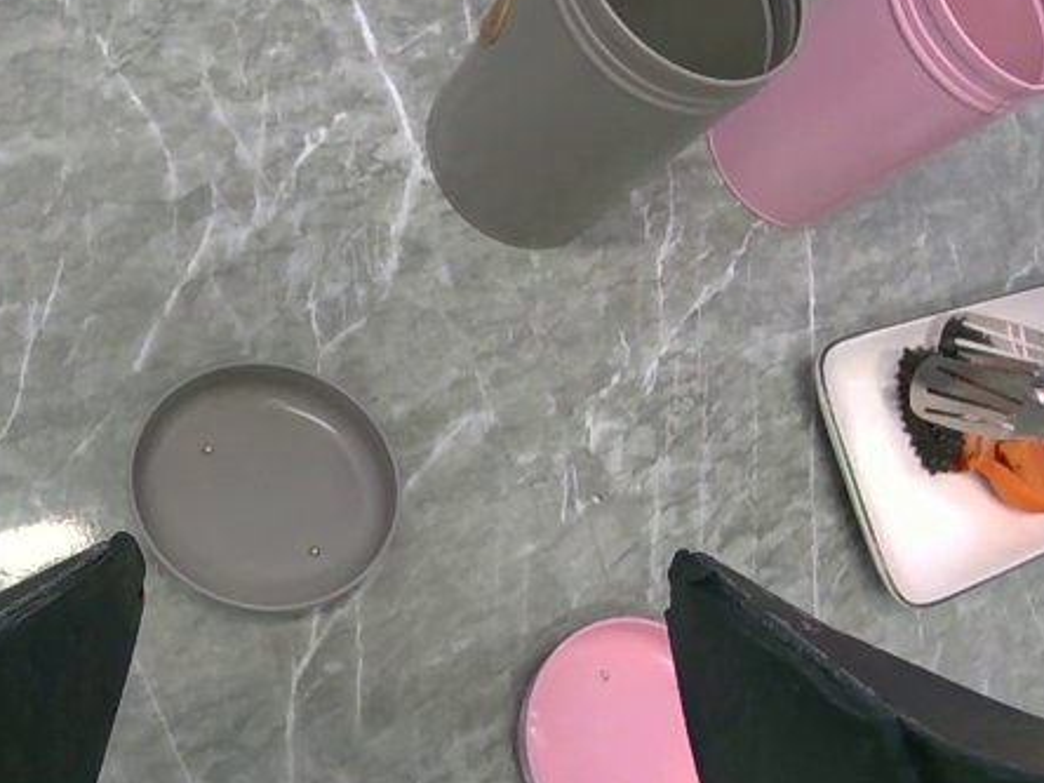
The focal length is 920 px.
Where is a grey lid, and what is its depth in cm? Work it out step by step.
Pixel: (266, 480)
Edge pixels: (132, 487), (398, 487)
Size in the image = 398 - 132 = 266 px
True size ≈ 11.4 cm
Distance from the camera = focal length * true size / size in the image = 920 * 11.4 / 266 = 39.4 cm
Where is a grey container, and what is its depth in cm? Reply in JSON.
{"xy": [654, 10], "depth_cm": 42.0}
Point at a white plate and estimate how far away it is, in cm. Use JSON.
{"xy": [941, 534], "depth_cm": 52.6}
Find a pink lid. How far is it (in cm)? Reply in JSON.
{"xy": [607, 758], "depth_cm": 43.3}
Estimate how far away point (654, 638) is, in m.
0.45
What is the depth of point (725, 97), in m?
0.35
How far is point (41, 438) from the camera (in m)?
0.38
